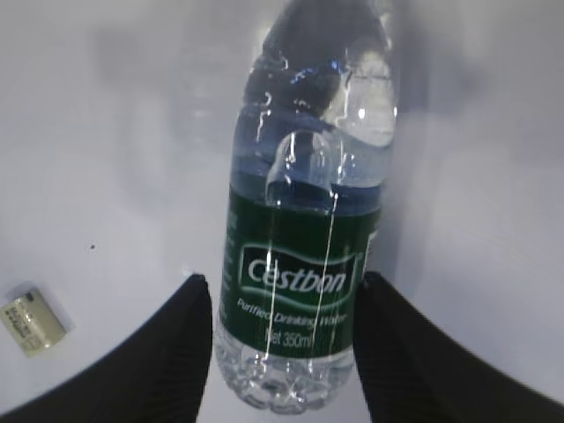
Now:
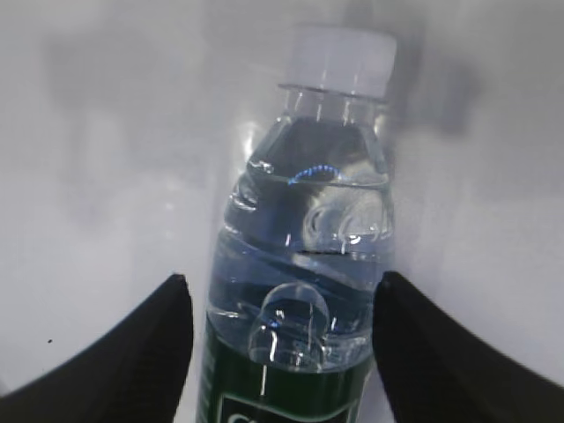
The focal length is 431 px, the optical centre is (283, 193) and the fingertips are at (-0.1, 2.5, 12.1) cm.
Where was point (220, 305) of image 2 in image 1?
[240, 163]
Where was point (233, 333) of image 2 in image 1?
[252, 185]
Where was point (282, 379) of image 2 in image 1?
[294, 221]
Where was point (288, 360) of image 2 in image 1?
[300, 203]
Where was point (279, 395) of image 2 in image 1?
[292, 236]
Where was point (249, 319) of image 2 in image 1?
[266, 167]
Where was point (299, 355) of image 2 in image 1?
[309, 198]
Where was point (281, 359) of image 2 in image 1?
[293, 203]
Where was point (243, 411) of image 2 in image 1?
[261, 255]
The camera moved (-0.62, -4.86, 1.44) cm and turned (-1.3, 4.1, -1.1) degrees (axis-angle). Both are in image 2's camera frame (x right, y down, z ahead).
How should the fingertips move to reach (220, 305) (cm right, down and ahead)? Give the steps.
Match in image 1: (240, 163)
Lens distortion: small
Corrected for the turn = (240, 163) rotated by (1.3, -4.1, 1.1) degrees = (209, 152)
Shift in y = 152 − 305 = -153 px
Pixels from centre = 152 − 193 = -41 px
Depth = (focal length × move down − pixels from centre × move ahead) / shift = (431 × (-4.86) − (-41) × 1.44) / (-153) = (-2094.66 − (-59.04)) / (-153) = -2035.62 / (-153) = 13.3 cm
Right of the camera = (x − centre x) × depth / focal length = (220 − 283) × 13.3 / 431 = -1.9 cm
Down from the camera = (y − centre y) × depth / focal length = (305 − 193) × 13.3 / 431 = 3.5 cm
From the fingertips = (right, down, depth) − fingertips = (-1.9, 3.5, 13.3) − (-0.1, 2.5, 12.1) = (-1.8, 1.0, 1.2) cm
If I closed now, would that point be between the fingertips? maybe
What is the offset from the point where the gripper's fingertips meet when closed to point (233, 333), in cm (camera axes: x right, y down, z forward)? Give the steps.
Match in image 1: (252, 185)
Lens distortion: small
Corrected for the turn = (252, 185) rotated by (1.3, -4.1, 1.1) degrees = (221, 174)
Shift in y = 174 − 333 = -159 px
Pixels from centre = 174 − 193 = -19 px
Depth = (focal length × move down − pixels from centre × move ahead) / shift = (431 × (-4.86) − (-19) × 1.44) / (-159) = (-2094.66 − (-27.36)) / (-159) = -2067.3 / (-159) = 13.0 cm
Right of the camera = (x − centre x) × depth / focal length = (233 − 283) × 13.0 / 431 = -1.5 cm
Down from the camera = (y − centre y) × depth / focal length = (333 − 193) × 13.0 / 431 = 4.2 cm
From the fingertips = (right, down, depth) − fingertips = (-1.5, 4.2, 13.0) − (-0.1, 2.5, 12.1) = (-1.4, 1.7, 0.9) cm
If I closed now, would that point be between the fingertips? no
